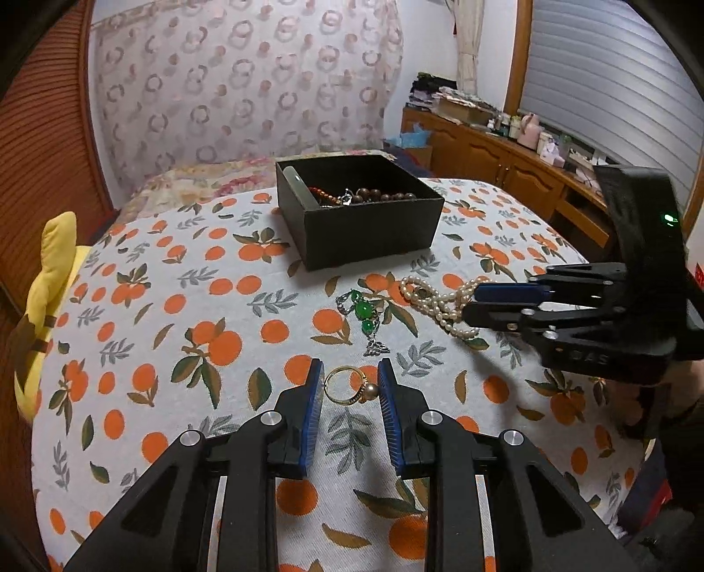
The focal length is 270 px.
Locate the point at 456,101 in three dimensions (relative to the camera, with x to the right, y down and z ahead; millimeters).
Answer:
(689, -1300, 1328)

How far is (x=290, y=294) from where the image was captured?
203 mm

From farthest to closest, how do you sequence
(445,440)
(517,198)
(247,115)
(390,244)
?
(247,115) → (517,198) → (390,244) → (445,440)

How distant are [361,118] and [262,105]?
2.547 ft

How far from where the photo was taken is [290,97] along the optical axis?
1528mm

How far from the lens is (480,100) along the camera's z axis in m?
1.285

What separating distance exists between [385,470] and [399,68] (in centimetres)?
244.2

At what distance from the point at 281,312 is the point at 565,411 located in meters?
0.229

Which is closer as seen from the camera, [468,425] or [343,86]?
[468,425]

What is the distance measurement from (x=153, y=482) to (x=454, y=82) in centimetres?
248.5

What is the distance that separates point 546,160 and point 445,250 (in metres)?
1.401

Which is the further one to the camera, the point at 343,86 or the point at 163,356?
the point at 343,86

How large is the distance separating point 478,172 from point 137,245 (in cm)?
172.4

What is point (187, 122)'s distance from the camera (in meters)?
1.337

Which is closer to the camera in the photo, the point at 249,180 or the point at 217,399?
the point at 217,399

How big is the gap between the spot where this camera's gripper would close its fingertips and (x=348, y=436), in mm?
39

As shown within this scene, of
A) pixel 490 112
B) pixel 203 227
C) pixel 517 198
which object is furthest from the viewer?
pixel 490 112

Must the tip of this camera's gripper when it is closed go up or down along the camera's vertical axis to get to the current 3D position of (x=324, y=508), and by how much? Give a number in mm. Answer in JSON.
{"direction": "down", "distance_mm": 69}

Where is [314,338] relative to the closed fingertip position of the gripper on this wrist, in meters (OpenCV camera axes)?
(-0.024, -0.009, 0.046)

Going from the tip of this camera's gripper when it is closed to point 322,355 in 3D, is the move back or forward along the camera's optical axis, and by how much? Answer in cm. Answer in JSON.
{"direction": "forward", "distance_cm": 3.8}

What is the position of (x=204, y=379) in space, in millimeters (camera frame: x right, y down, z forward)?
(-92, 50, 146)

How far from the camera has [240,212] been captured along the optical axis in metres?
0.286

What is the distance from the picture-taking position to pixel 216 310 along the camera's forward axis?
0.185 m

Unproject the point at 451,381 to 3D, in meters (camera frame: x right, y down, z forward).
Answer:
(0.064, 0.053, 0.161)

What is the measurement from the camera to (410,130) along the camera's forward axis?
6.176 feet

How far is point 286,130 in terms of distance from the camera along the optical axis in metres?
1.710

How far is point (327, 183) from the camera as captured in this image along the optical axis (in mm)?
289
